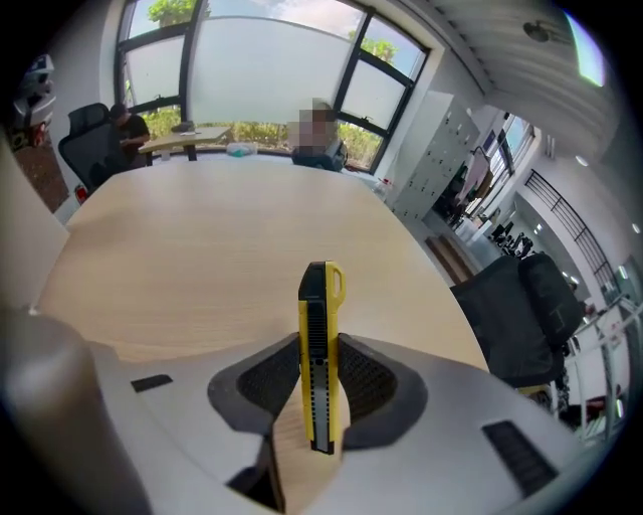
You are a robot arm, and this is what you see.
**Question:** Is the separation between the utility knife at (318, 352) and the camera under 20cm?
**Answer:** Yes

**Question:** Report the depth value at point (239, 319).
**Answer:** 18.6cm

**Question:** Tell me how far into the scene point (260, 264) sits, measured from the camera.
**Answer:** 24.1cm

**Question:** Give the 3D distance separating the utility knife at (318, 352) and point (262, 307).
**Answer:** 12.9cm

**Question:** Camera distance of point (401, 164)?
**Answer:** 159.2cm

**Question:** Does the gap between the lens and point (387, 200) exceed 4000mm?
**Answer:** No

